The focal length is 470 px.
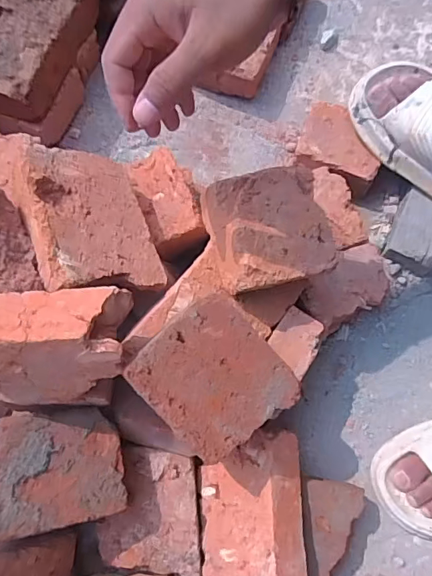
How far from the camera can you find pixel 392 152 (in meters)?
0.558

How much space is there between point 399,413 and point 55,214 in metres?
0.428

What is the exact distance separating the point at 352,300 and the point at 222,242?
0.186m

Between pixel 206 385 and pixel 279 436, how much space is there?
0.121 meters

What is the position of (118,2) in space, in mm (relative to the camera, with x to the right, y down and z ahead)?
(-126, -364, 636)

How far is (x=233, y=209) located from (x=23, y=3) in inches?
15.74

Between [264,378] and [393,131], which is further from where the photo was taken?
[393,131]

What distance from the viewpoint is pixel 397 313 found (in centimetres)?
56.5

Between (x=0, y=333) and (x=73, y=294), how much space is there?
6.0 cm

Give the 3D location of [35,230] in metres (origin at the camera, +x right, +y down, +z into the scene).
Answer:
(-0.155, -0.048, 0.404)

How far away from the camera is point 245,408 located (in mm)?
383

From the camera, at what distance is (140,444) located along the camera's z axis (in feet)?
1.542

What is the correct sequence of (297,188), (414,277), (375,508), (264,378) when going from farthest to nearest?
1. (414,277)
2. (375,508)
3. (297,188)
4. (264,378)

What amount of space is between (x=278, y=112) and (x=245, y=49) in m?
0.367

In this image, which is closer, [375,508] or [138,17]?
[138,17]

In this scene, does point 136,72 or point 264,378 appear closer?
point 136,72

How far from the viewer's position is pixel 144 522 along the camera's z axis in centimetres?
45.4

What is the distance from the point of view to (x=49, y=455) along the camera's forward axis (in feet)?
1.325

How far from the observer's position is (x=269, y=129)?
64.4cm

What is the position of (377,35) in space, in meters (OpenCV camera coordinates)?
(0.219, -0.341, 0.675)

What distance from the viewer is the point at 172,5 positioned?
29.3 centimetres

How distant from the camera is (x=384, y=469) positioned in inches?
19.67

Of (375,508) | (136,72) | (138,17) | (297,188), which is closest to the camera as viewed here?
(138,17)
